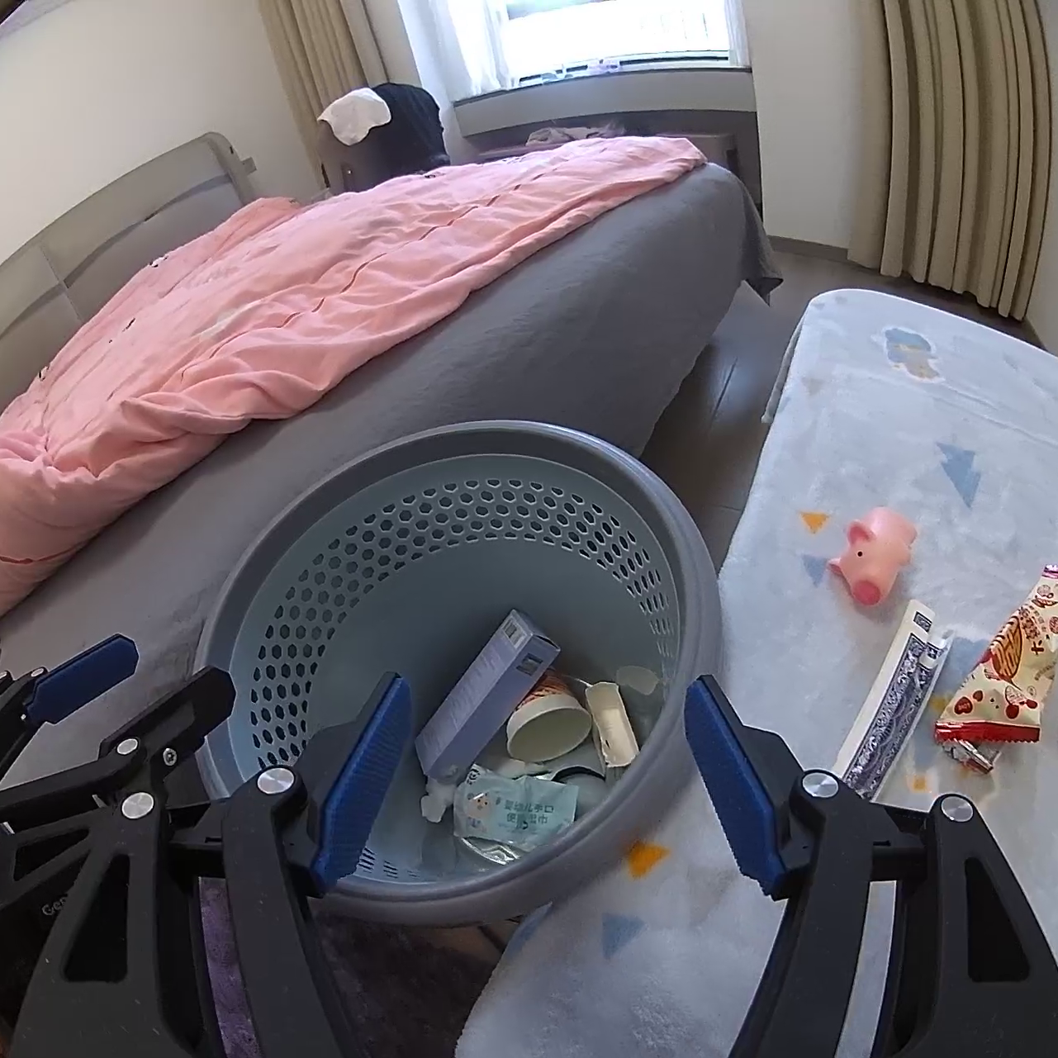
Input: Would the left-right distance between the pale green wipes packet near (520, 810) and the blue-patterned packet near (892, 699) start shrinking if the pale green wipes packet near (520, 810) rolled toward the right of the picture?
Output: yes
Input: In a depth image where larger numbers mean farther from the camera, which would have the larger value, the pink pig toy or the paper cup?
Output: the paper cup
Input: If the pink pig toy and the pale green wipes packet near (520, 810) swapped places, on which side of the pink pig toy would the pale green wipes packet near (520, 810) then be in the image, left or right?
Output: right
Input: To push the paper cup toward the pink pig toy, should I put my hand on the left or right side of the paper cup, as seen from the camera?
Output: left
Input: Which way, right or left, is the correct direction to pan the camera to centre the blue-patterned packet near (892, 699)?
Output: right
